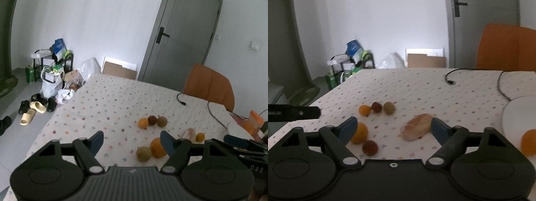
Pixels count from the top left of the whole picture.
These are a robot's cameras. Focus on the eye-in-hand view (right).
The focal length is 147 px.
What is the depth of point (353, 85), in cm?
47.9
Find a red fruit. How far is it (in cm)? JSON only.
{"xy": [370, 147], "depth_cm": 21.5}
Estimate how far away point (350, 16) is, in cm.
187.3
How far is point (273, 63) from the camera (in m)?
1.825
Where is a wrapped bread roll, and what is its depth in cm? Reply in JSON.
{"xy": [417, 126], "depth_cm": 24.8}
